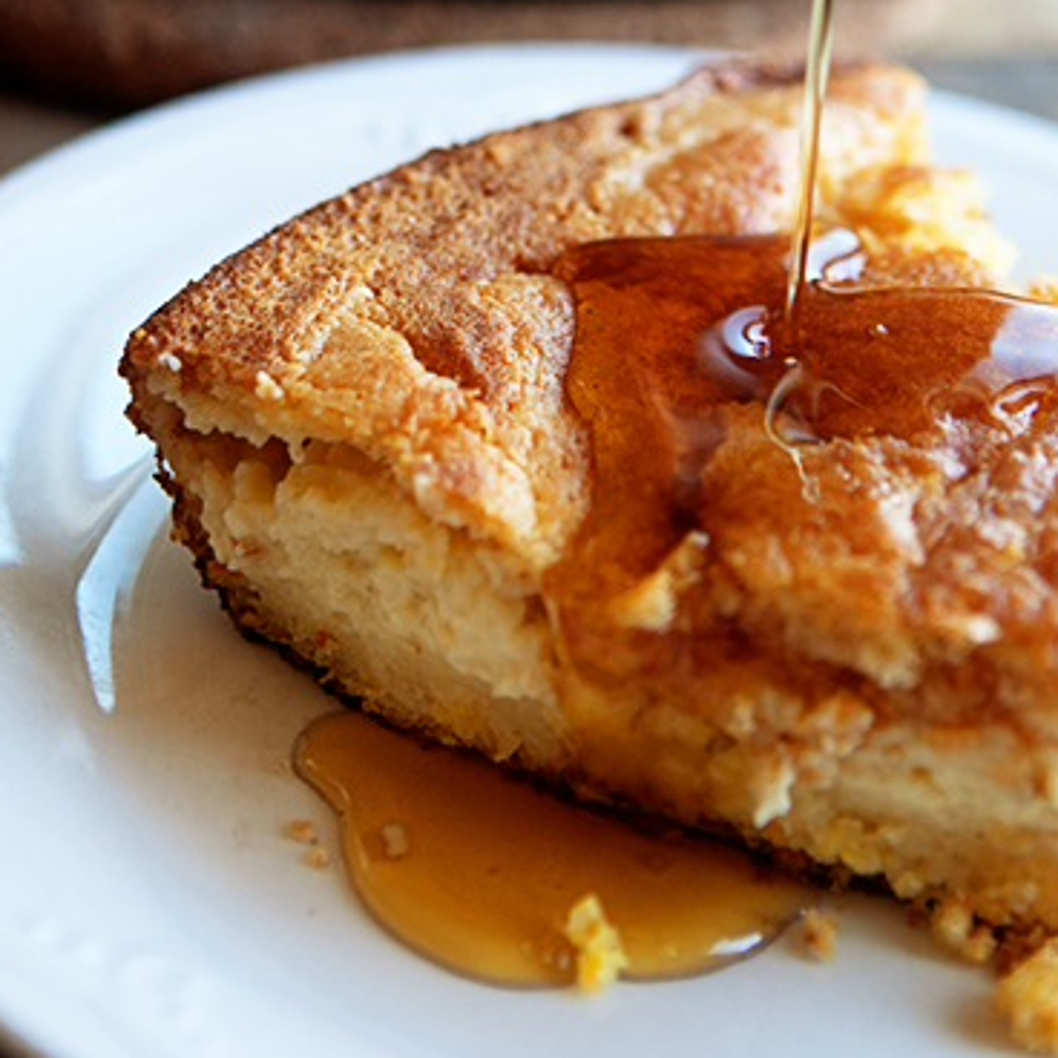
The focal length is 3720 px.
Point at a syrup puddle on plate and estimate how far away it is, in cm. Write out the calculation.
Pixel: (533, 866)
Edge pixels: (297, 769), (769, 941)
Size in the image = sqrt((769 - 297)^2 + (941 - 769)^2) = 502 px
Actual size: about 4.6 cm
Depth = focal length * actual size / size in the image = 3720 * 4.6 / 502 = 34.1 cm
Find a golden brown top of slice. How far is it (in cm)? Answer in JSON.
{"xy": [757, 524], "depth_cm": 33.7}
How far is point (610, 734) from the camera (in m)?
0.34
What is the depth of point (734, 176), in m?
0.39
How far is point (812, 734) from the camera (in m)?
0.34
